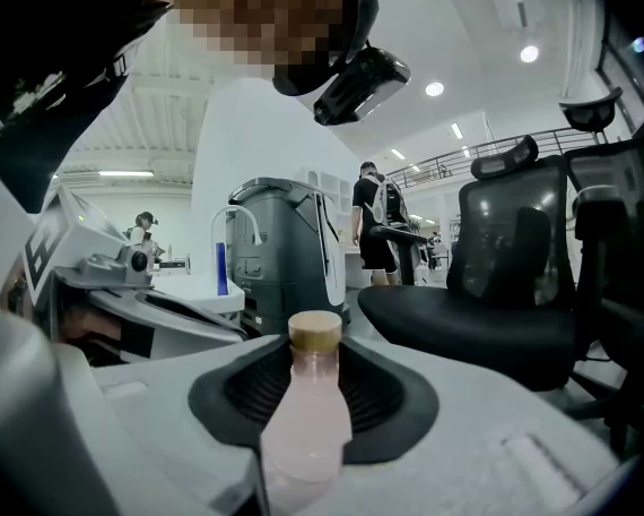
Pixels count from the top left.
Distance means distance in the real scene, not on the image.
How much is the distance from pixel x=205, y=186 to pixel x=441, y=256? 505 cm
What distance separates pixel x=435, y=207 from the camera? 503 cm
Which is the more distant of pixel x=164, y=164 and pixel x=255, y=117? Pixel x=164, y=164
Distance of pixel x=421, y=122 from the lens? 433 cm
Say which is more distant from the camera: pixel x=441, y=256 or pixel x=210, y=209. Pixel x=441, y=256
